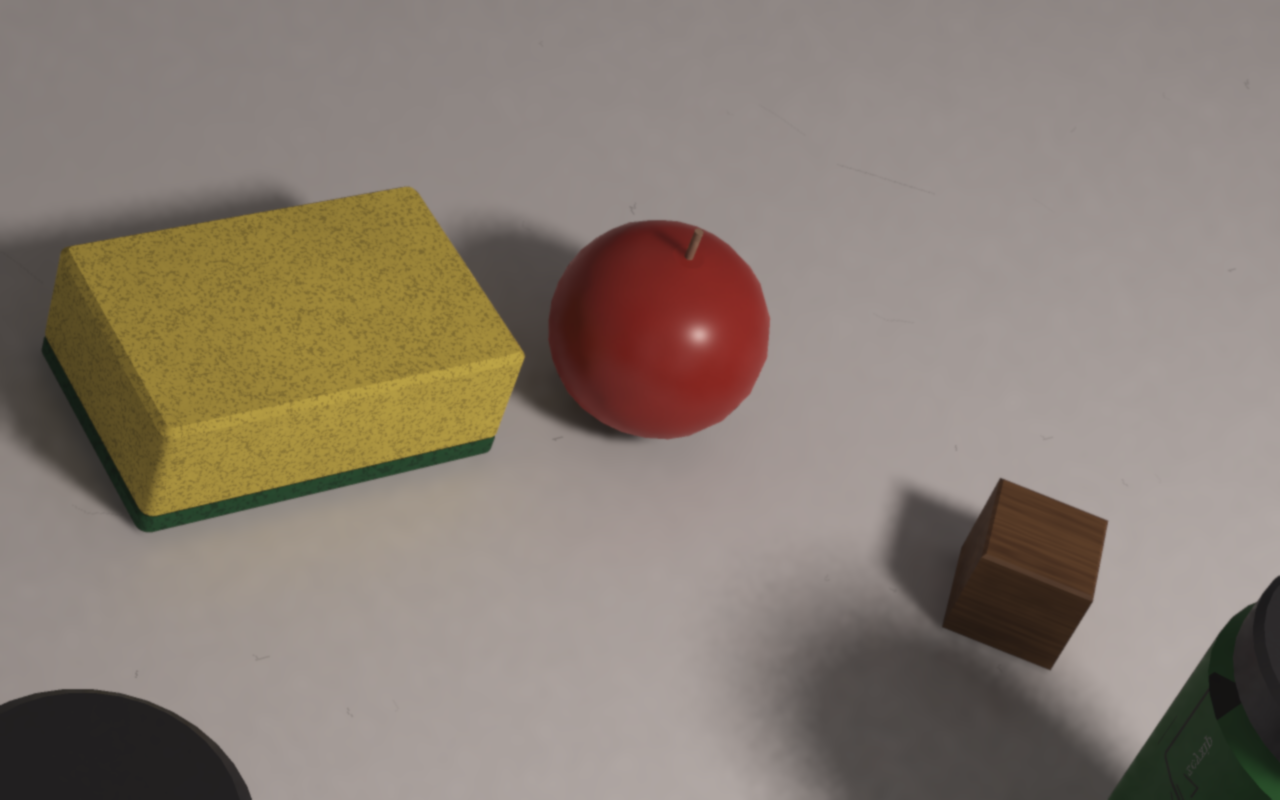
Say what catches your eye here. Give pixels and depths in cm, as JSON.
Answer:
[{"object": "block", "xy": [1026, 574], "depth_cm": 81.0}]

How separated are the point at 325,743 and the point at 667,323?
15.6 cm

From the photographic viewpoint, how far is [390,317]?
0.796 meters

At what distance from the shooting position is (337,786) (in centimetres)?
73.5

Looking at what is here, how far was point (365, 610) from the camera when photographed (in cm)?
77.7

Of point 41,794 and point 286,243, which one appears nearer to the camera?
point 41,794

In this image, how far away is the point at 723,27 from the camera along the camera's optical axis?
99.9 cm

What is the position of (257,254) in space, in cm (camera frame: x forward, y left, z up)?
(79.9, 10.6, 4.0)

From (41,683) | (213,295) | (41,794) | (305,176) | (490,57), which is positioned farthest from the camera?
(490,57)

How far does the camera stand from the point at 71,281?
0.777 metres

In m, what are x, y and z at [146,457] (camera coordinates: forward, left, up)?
(0.757, 0.129, -0.015)

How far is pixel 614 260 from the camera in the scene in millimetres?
819

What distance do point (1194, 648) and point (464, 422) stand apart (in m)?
0.228

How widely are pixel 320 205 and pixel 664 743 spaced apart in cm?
18.2

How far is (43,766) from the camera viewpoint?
1.859ft

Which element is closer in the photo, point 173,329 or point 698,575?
point 173,329

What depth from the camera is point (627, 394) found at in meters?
0.817

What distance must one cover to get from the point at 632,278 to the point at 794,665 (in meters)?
0.117
